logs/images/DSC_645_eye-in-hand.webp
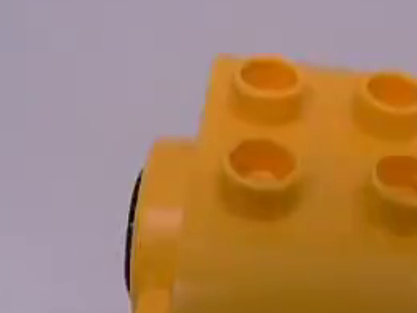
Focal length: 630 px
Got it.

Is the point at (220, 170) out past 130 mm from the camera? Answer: no
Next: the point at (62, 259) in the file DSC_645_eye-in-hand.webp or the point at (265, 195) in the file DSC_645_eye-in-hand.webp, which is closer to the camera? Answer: point at (265, 195) in the file DSC_645_eye-in-hand.webp
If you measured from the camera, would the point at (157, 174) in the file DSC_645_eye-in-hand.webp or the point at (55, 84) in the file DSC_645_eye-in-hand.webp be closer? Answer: point at (157, 174) in the file DSC_645_eye-in-hand.webp
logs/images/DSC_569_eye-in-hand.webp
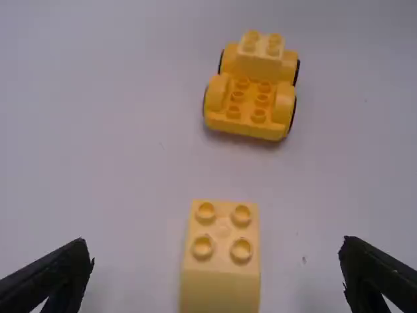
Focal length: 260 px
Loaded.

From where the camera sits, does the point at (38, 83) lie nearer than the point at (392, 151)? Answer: no
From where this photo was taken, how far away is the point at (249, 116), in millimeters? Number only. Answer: 164
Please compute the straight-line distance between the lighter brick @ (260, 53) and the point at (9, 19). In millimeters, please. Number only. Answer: 312
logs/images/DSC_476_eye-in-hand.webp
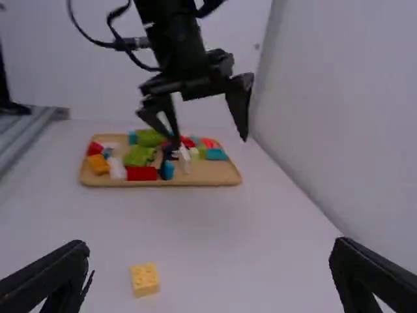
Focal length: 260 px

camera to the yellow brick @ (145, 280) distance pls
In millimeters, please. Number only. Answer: 341
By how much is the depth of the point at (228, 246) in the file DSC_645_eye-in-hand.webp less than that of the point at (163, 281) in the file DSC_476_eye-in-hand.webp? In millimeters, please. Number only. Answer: 297
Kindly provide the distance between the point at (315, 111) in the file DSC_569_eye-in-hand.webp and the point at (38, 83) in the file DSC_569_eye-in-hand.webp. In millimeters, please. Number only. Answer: 230
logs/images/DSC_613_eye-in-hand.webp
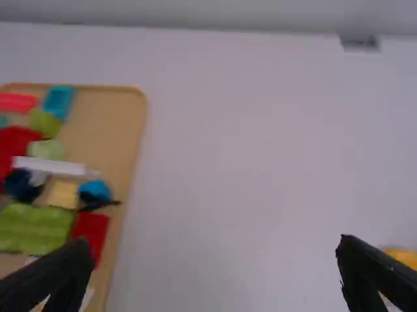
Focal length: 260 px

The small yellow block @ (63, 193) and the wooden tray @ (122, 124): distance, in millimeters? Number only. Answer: 129
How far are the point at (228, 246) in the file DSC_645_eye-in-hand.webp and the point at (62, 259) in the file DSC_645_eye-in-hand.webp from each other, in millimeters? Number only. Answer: 187
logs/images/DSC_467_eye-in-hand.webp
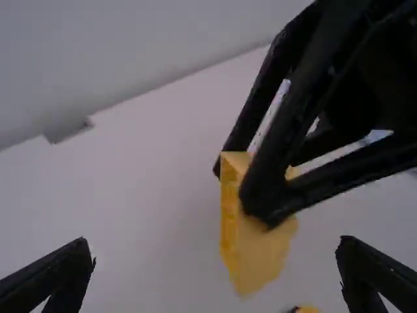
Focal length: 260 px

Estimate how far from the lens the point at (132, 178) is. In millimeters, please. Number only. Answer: 333
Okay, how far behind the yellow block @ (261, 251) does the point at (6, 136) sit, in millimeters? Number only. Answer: 261
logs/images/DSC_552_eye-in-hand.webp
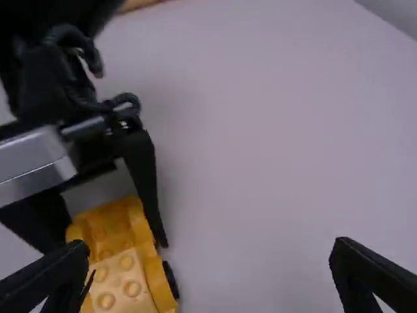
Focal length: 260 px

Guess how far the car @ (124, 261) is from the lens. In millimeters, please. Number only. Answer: 163
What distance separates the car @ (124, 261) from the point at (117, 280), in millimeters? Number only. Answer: 11
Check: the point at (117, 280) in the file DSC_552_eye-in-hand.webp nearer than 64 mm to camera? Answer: no
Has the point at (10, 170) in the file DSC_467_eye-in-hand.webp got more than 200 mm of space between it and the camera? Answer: yes
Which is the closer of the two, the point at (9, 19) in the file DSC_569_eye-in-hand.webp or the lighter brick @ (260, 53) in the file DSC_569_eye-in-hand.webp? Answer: lighter brick @ (260, 53) in the file DSC_569_eye-in-hand.webp
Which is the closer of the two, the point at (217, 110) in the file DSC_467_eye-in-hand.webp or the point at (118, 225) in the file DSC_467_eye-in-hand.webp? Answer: point at (118, 225) in the file DSC_467_eye-in-hand.webp
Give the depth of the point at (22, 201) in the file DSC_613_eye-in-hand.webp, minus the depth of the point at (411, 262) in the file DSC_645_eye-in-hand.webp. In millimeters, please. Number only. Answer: 265
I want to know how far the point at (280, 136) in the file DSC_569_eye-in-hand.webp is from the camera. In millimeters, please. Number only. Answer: 160
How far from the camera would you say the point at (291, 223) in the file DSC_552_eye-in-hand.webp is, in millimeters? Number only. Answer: 206
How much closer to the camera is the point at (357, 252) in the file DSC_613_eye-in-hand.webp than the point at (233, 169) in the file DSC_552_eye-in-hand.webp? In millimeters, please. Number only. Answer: 153
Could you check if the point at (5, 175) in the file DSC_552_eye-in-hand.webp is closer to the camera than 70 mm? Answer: no
